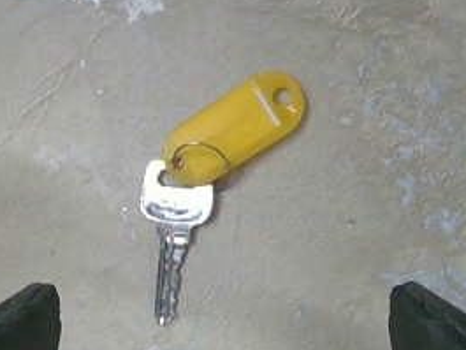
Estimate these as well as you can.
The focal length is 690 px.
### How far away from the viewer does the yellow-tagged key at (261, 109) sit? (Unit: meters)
0.218 meters.

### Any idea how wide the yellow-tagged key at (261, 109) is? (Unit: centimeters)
2.1 centimeters.

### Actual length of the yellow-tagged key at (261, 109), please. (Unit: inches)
1.9 inches.

